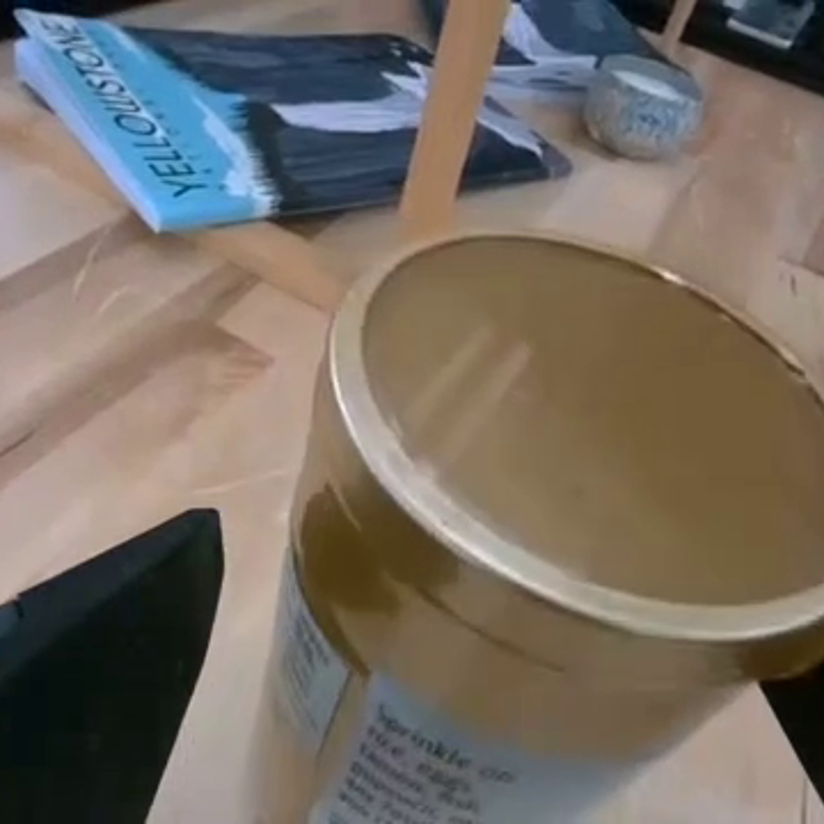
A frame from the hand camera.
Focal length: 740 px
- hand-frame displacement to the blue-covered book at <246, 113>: Left: 70 mm, up: 71 mm, forward: 245 mm.
